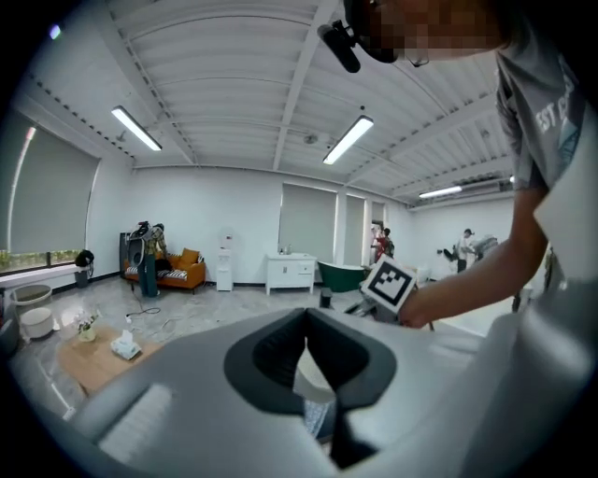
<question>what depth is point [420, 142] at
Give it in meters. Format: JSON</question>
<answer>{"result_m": 1.522}</answer>
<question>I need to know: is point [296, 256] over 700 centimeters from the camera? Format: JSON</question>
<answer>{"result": false}</answer>
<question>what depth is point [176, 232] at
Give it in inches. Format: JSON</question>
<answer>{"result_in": 100.7}</answer>
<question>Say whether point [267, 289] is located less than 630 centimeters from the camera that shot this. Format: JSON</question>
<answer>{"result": true}</answer>
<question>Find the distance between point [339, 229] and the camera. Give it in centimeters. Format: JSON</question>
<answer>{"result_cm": 382.0}</answer>
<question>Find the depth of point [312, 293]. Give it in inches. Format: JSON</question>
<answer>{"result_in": 118.0}</answer>
